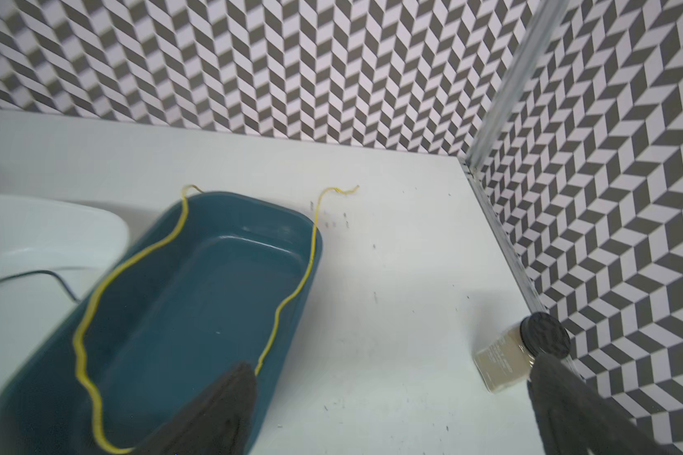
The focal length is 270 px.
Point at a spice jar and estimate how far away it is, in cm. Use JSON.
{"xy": [504, 360], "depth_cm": 28.4}
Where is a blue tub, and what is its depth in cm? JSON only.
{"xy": [185, 314], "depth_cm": 30.8}
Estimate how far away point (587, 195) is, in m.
0.401
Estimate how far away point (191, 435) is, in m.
0.064
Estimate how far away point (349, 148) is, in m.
0.601
